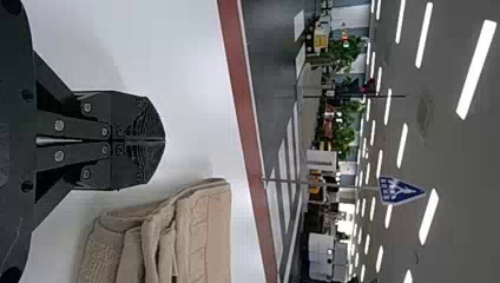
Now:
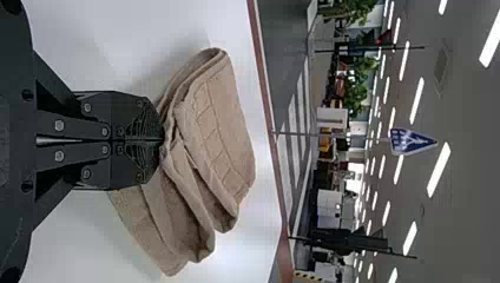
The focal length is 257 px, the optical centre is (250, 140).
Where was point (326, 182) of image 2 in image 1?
[316, 224]
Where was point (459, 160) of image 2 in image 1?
[447, 208]
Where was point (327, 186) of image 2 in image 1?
[318, 229]
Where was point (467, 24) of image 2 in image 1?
[442, 78]
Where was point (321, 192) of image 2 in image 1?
[312, 236]
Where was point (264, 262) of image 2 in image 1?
out of view
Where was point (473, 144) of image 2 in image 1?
[459, 192]
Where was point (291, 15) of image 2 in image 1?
[281, 63]
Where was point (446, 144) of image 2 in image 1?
[434, 191]
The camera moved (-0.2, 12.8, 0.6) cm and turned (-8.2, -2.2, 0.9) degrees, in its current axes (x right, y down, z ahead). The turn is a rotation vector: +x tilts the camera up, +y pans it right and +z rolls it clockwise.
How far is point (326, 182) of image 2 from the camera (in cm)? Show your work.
In image 1: (316, 224)
Lens distortion: small
With the camera's turn undone = (316, 224) rotated by (8.2, 2.2, -0.9) degrees = (325, 184)
Parallax in y = 184 − 182 = 2 px, too small to triangulate
Depth by eye ≈ 864.3 cm
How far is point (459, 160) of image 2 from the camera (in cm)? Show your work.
In image 1: (447, 208)
Lens distortion: small
With the camera's turn undone = (447, 208) rotated by (8.2, 2.2, -0.9) degrees = (458, 168)
Parallax in y = 168 − 160 = 8 px, too small to triangulate
Depth by eye ≈ 386.3 cm
